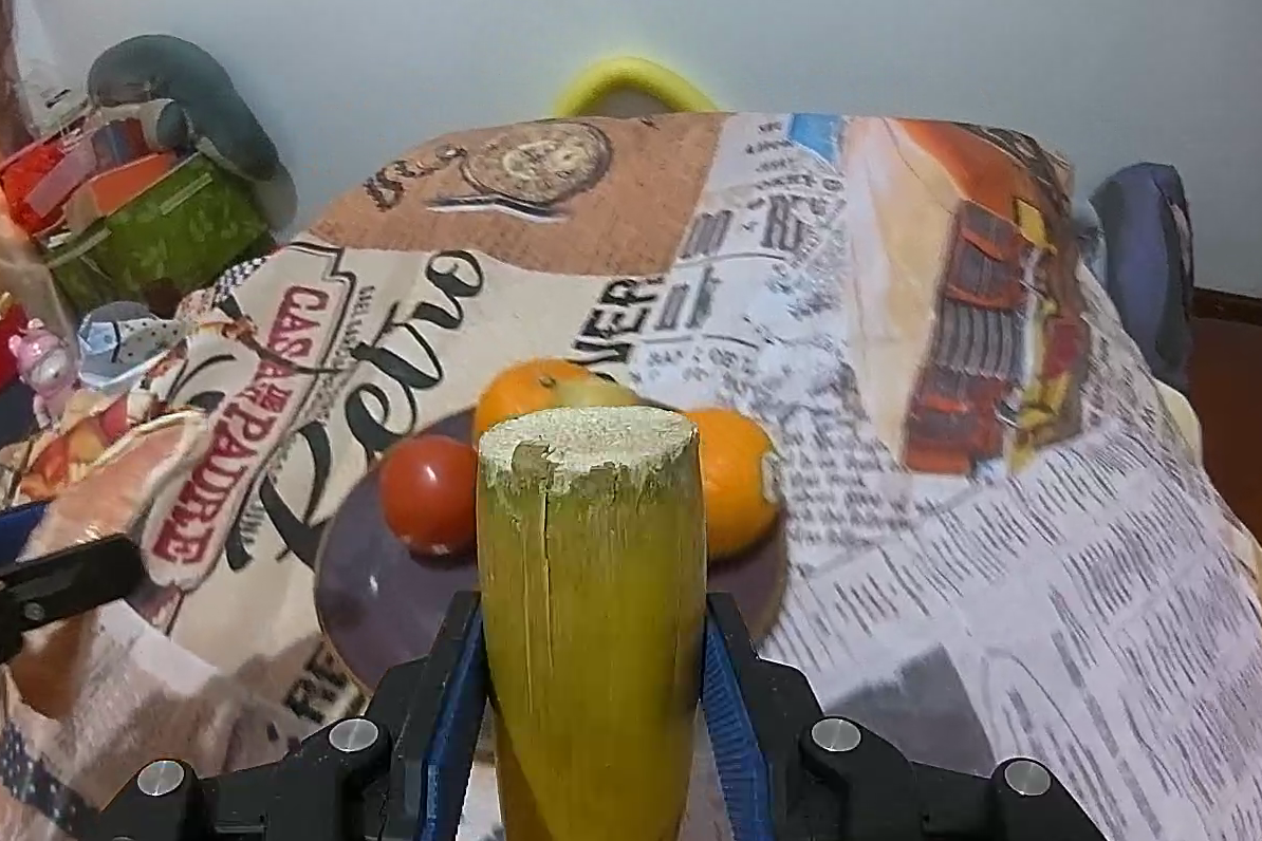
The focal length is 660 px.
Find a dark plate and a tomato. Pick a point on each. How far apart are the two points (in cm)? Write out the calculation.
Dark plate: at (379, 595), depth ≈ 26.0 cm
Tomato: at (426, 481), depth ≈ 25.8 cm
Difference in the image plane ≈ 5.3 cm
Depth difference = 26.0 − 25.8 = 0.2 cm
Total distance = √(difference in the image plane² + depth difference²) = √(5.3² + 0.2²) = 5.3 cm
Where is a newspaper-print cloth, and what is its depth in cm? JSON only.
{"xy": [1019, 566], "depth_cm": 21.8}
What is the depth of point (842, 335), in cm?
32.6
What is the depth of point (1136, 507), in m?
0.22
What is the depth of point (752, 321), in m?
0.36
